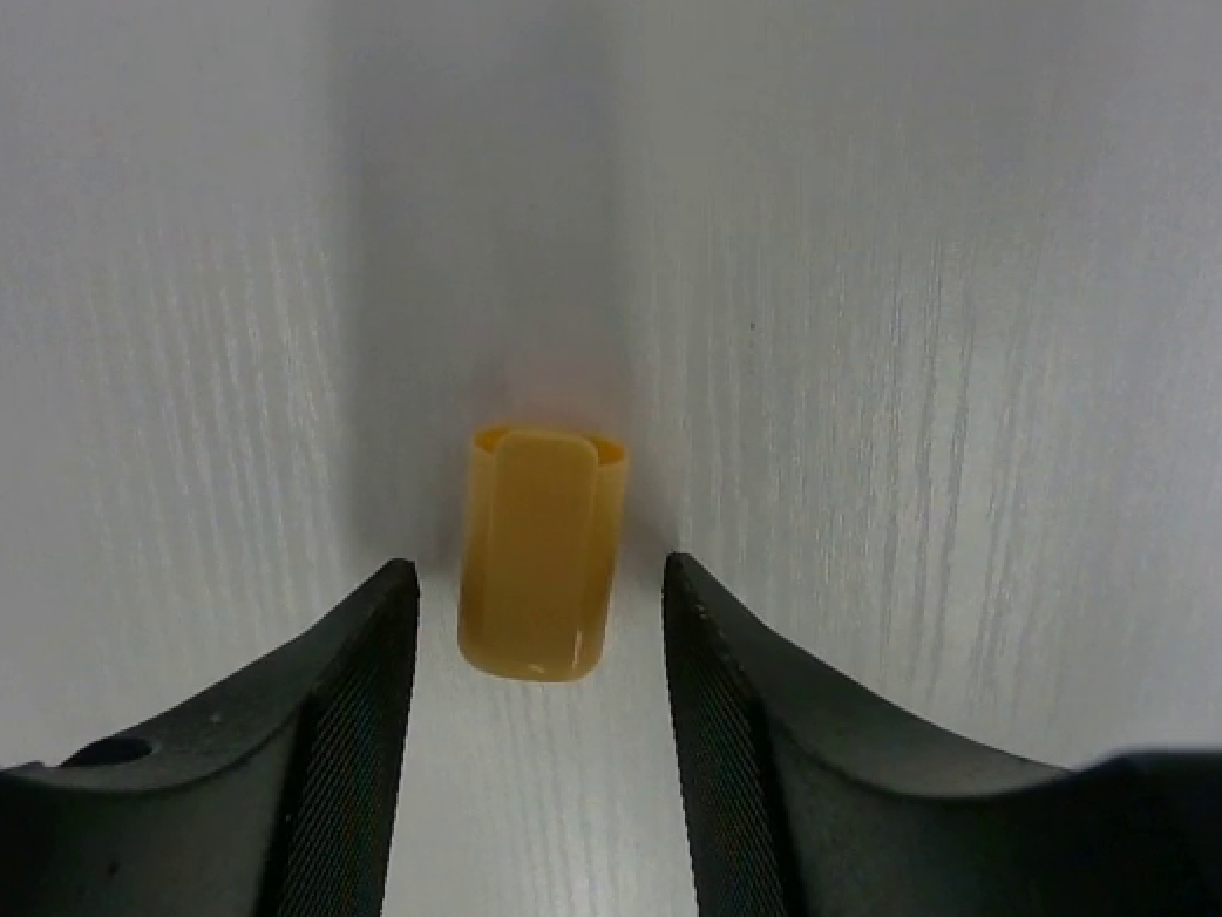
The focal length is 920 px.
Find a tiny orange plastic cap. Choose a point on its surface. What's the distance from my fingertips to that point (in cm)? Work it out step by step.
Where the fingertips would meet: at (533, 576), depth ≈ 14.9 cm
Tiny orange plastic cap: at (540, 552), depth ≈ 13.9 cm
Ahead = object depth - fingertip depth = 13.9 - 14.9 = -1.0 cm
Right of the fingertips ≈ 0.1 cm
Down from the fingertips ≈ -0.5 cm
Straight-line distance = √(ahead² + right² + down²) = √((-1.0)² + 0.1² + (-0.5)²) = 1.1 cm
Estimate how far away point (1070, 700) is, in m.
0.156
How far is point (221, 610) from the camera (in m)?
0.163
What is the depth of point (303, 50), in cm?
12.7
